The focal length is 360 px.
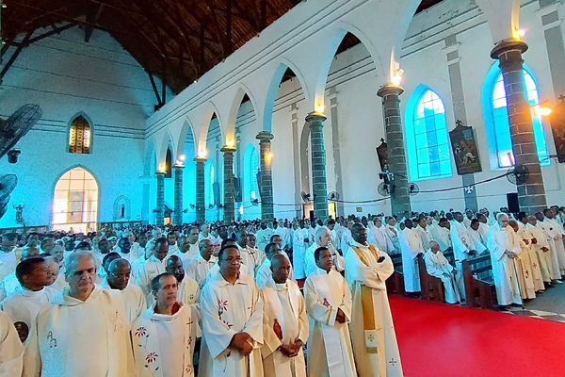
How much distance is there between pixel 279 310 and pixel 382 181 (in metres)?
11.6

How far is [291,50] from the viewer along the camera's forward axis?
40.1ft

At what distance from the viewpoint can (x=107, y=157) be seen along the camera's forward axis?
22172mm

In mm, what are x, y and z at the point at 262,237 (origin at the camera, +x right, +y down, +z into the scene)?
(-606, 1480, 10766)

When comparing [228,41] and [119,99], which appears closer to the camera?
[228,41]

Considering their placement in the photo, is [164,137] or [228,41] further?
[164,137]

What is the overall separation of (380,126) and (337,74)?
11.2 feet

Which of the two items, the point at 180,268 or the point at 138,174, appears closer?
the point at 180,268

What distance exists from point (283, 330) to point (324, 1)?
34.7 ft

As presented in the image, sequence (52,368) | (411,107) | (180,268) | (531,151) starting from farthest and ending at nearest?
(411,107) > (531,151) > (180,268) > (52,368)

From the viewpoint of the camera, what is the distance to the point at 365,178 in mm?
14492

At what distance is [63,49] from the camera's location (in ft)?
69.8

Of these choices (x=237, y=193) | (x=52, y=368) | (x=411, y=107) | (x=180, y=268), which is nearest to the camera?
(x=52, y=368)

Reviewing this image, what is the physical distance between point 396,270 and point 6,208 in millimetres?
19358

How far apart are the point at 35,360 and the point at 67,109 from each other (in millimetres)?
22917

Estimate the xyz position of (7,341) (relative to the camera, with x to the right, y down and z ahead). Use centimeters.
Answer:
(-144, 80, 188)

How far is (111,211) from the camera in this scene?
21.7 m

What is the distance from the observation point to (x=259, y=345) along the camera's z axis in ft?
8.30

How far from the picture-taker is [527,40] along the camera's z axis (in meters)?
10.1

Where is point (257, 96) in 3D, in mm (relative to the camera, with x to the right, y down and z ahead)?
(-961, -3535, 13844)

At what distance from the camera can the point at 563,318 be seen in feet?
15.8

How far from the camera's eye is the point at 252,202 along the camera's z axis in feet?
63.9

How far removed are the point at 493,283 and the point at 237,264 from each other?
214 inches
